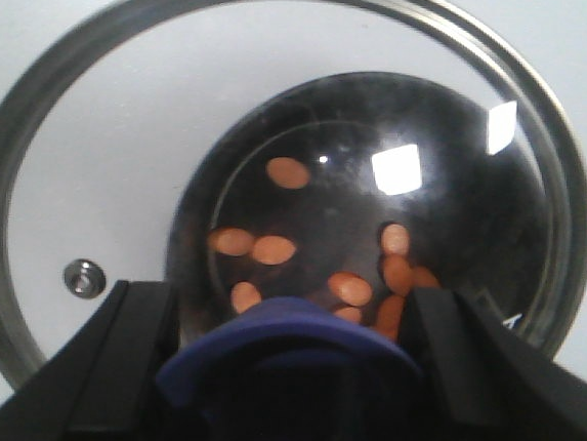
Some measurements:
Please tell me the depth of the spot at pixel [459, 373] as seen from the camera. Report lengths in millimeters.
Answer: 89 millimeters from the camera.
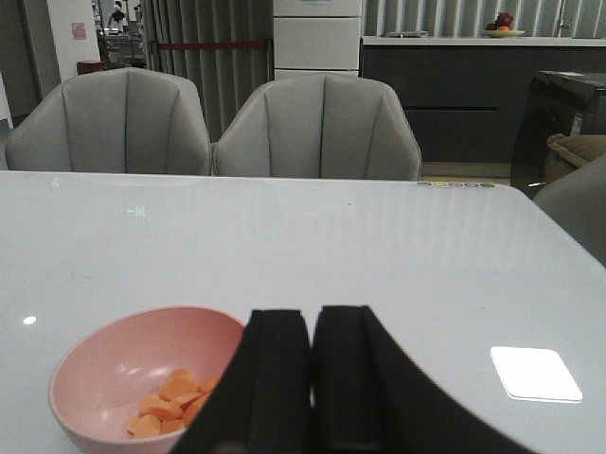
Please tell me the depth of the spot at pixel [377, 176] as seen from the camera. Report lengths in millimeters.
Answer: 1093 millimeters from the camera.
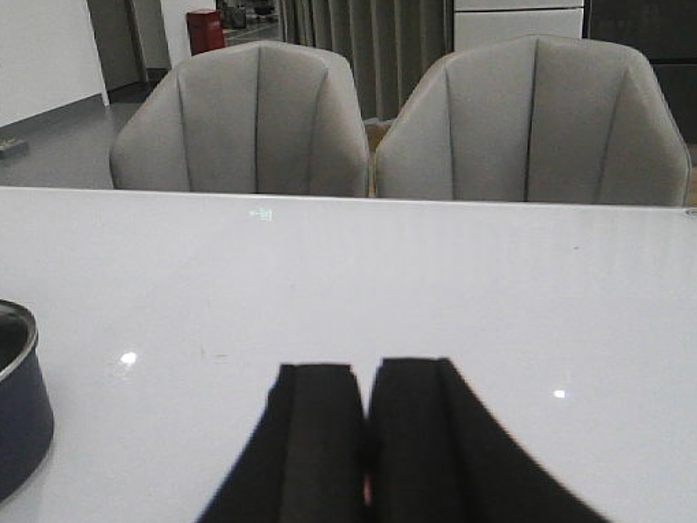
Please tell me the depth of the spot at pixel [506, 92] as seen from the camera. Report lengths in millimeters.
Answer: 1130 millimeters from the camera.
